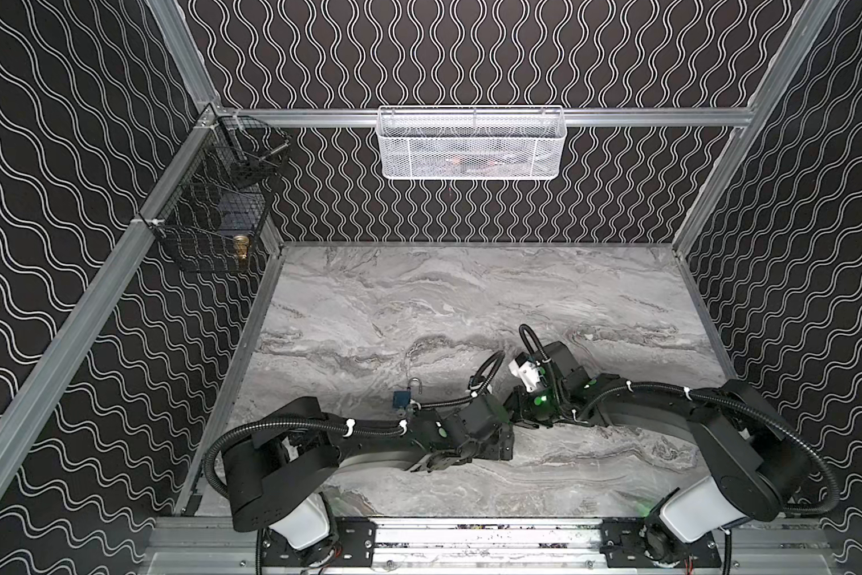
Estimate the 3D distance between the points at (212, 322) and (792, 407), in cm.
123.3
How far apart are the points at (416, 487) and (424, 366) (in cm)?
25.8
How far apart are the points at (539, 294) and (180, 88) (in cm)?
91.4
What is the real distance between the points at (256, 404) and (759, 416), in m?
0.90
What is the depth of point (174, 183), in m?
0.78
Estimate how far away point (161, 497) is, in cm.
79.6
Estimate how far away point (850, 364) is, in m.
0.70
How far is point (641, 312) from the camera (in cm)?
107.8
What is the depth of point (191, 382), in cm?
87.7
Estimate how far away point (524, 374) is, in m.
0.85
